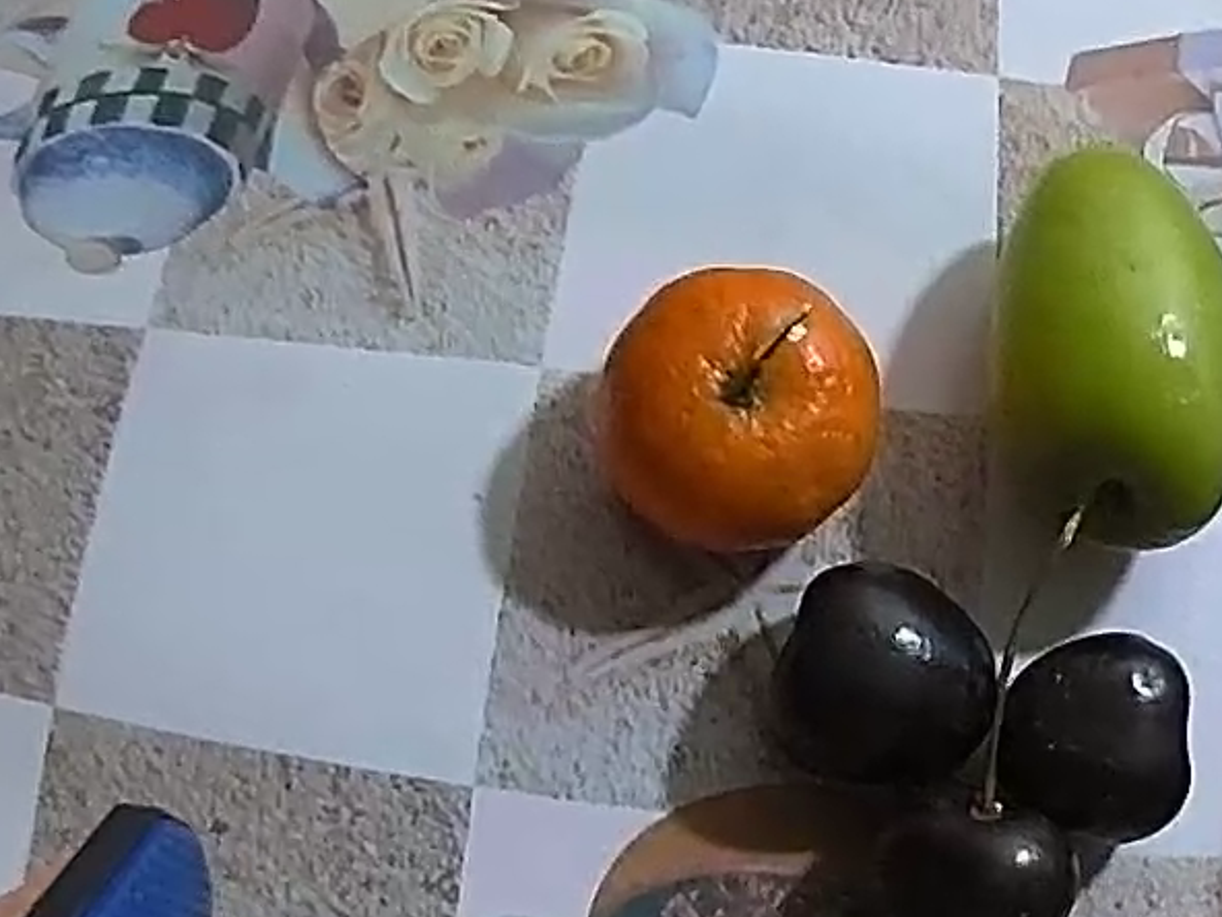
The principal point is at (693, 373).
1. Please provide the camera-relative position of the tangerine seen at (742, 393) as an (x, y, z) triple in cm, using the convention x right, y down, z forward.
(0.2, -0.6, 15.4)
